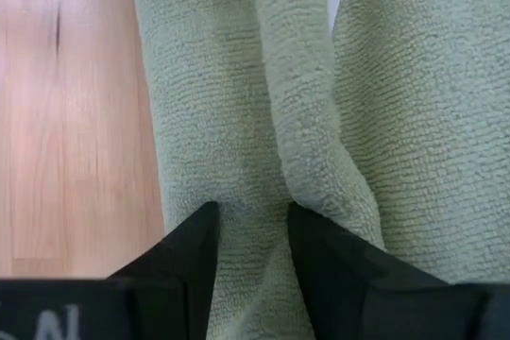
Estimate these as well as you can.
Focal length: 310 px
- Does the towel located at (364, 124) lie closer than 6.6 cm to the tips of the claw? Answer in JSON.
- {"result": true}
